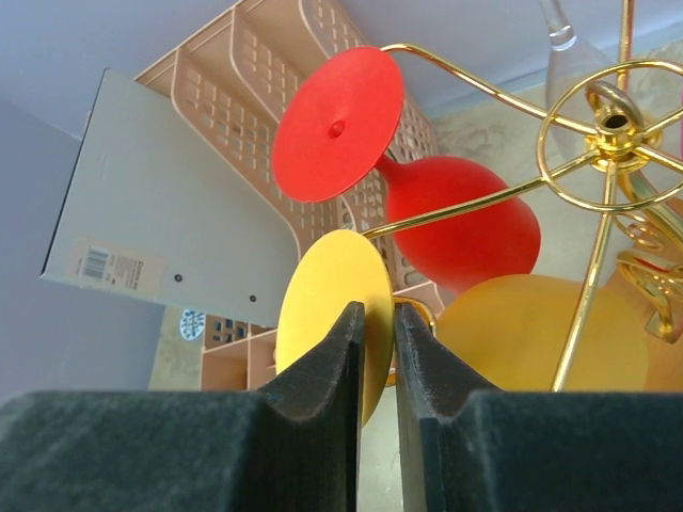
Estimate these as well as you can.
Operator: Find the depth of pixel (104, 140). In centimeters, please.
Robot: 47.6 cm.
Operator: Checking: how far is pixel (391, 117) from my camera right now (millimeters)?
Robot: 183 mm.
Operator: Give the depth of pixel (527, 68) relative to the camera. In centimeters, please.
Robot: 55.2 cm.
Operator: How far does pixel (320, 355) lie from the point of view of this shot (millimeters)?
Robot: 98 mm.
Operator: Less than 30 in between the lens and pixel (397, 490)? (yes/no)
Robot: Yes.
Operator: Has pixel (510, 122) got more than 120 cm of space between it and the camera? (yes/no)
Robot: No.
